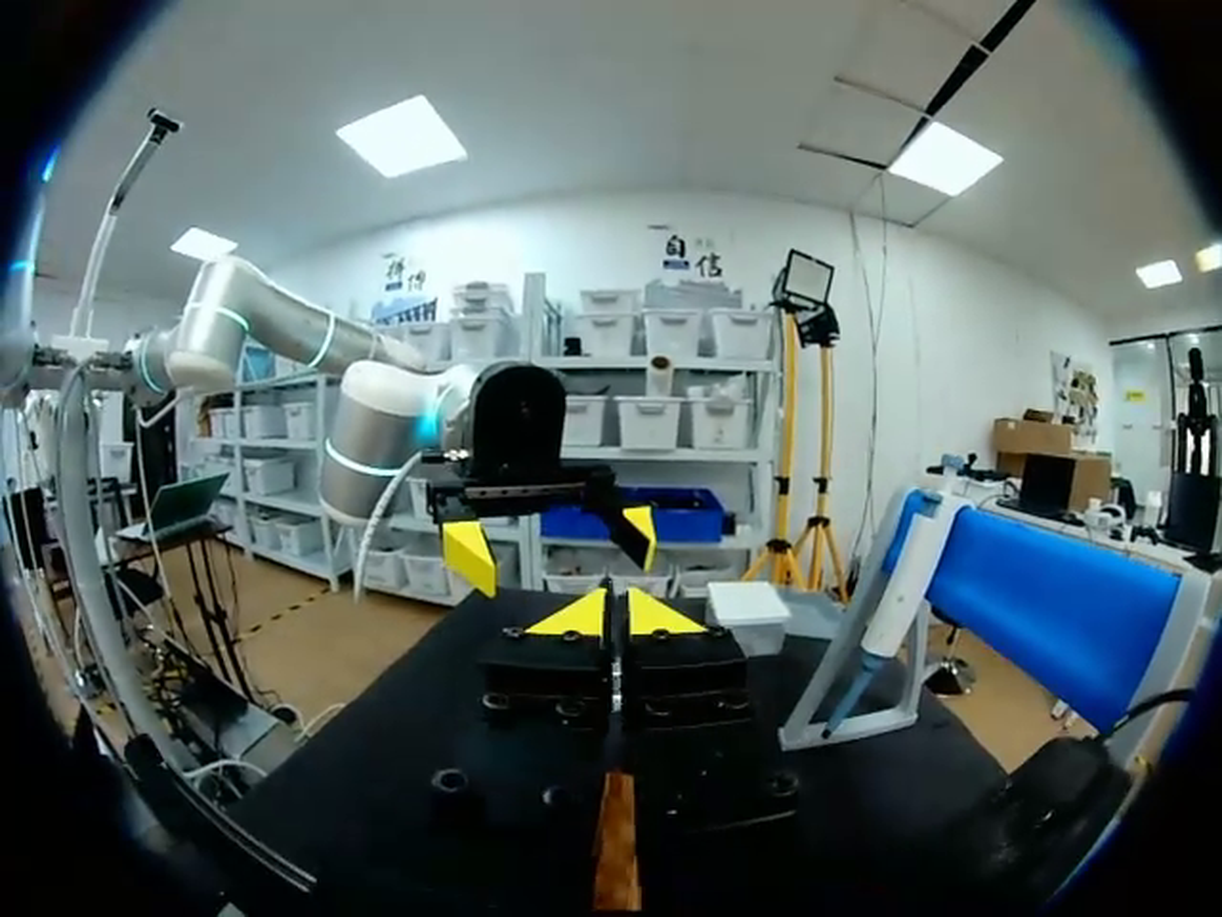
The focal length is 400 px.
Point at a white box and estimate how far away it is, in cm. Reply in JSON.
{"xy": [646, 419], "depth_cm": 174.3}
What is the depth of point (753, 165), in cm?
188.6
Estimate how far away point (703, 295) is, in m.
2.273
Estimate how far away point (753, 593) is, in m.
0.561
